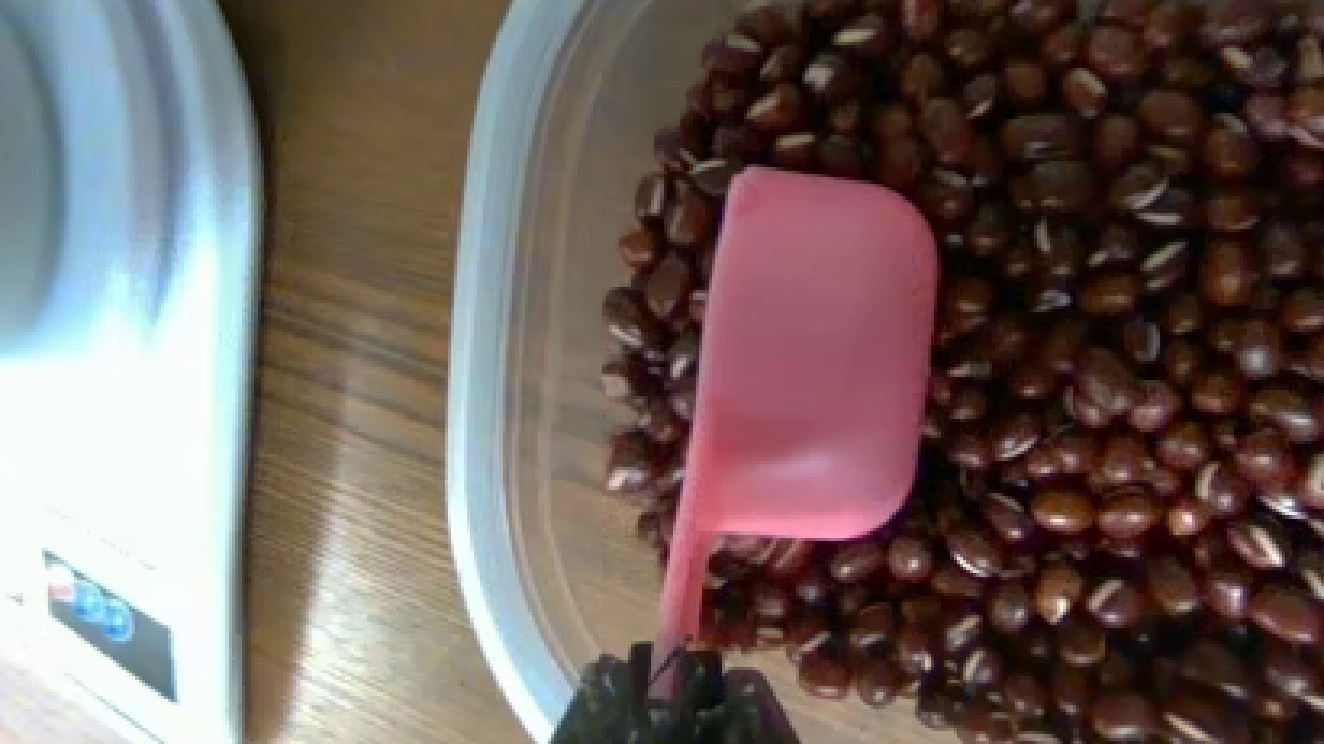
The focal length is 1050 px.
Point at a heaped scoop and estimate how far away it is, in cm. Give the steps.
Location: (816, 339)
Endpoints: (697, 411), (916, 444)
Size in pixels = √((916 − 697)² + (444 − 411)²) = 221 px
Real size ≈ 2.4 cm
Depth = focal length × real size / size in pixels = 1050 × 2.4 / 221 = 11.4 cm
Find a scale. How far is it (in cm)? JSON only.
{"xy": [66, 452], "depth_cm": 27.1}
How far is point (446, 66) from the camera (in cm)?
22.6
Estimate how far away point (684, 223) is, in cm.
13.3
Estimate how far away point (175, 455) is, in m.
0.249
